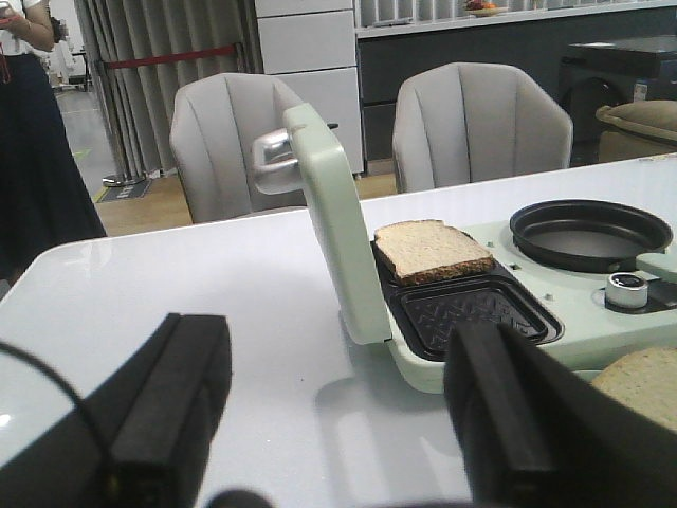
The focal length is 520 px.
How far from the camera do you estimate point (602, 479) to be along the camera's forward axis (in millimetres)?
71

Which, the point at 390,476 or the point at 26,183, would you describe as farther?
the point at 26,183

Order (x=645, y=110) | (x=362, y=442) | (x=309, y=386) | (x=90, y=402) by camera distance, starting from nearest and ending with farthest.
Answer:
(x=90, y=402)
(x=362, y=442)
(x=309, y=386)
(x=645, y=110)

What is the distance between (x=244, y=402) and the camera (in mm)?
487

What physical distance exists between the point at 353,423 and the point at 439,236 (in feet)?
0.83

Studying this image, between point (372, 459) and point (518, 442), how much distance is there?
1.187ft

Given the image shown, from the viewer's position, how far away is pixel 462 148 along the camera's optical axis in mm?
1467

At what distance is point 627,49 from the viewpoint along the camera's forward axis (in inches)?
79.16

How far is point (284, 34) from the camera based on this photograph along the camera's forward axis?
10.349 ft

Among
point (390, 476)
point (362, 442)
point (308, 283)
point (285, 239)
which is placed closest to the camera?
point (390, 476)

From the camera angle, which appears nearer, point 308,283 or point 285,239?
point 308,283

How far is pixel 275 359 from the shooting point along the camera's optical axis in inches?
21.35

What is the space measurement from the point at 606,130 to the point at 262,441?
1.81 m

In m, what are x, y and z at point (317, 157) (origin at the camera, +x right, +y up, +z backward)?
(-0.014, 0.046, -0.328)

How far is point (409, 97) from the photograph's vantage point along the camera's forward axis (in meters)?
1.40

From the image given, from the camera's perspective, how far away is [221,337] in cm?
9.9

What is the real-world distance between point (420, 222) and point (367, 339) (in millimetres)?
283

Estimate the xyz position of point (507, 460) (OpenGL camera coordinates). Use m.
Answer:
(0.026, -0.036, -0.081)

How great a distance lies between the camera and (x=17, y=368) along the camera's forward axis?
0.57m

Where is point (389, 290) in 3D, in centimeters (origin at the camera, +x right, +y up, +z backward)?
(5.2, -6.2, -53.6)

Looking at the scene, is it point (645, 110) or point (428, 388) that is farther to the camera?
point (645, 110)

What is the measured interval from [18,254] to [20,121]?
1.658ft

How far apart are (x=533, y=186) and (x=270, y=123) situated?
1.03 metres
